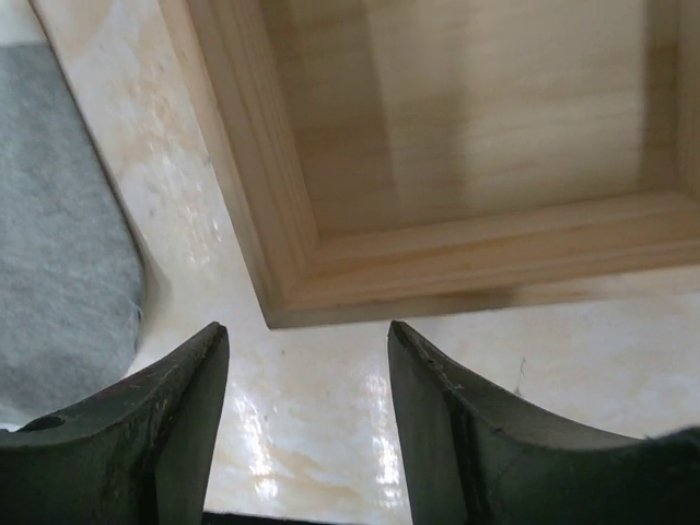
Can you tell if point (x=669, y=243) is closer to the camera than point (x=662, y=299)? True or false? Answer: True.
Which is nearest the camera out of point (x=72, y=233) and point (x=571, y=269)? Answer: Point (x=571, y=269).
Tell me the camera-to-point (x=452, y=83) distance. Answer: 0.139 meters.
